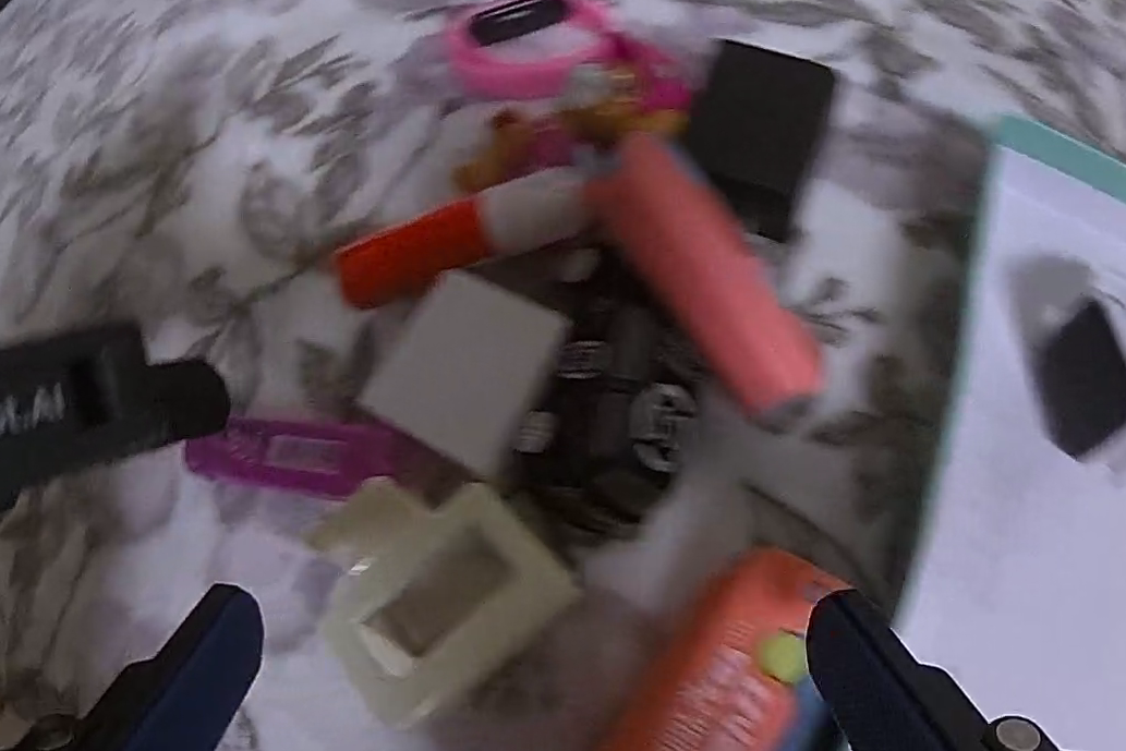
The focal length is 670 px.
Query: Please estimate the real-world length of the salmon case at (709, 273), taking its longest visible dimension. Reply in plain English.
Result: 6.6 centimetres.
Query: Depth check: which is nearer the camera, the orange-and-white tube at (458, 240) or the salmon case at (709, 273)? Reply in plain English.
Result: Looks like the salmon case.
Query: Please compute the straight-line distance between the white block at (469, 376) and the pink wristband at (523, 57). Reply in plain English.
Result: approx 14.3 centimetres
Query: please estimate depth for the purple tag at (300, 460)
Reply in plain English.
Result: The camera is 16.1 centimetres from the purple tag at (300, 460).
